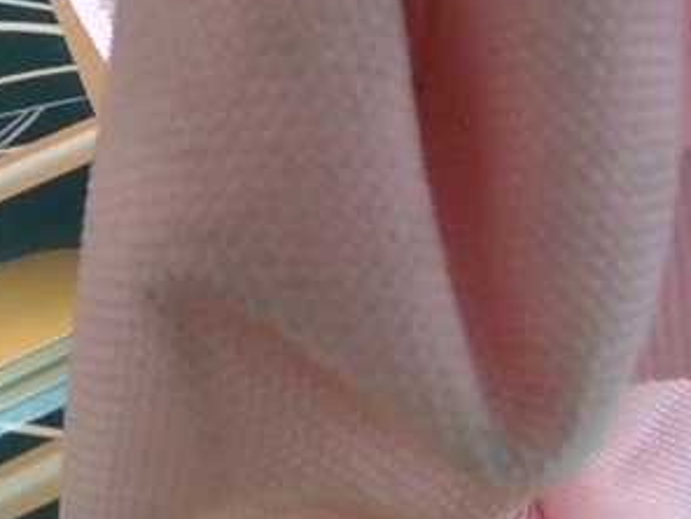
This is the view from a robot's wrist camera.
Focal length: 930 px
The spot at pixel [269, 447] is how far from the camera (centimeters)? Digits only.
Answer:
6.4
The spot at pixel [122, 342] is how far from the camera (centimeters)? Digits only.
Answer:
6.1
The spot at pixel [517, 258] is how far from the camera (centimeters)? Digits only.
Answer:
6.7
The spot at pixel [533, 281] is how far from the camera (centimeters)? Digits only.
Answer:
6.7
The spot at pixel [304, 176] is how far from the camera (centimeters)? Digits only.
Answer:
6.1
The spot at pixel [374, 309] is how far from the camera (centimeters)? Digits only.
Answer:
6.2
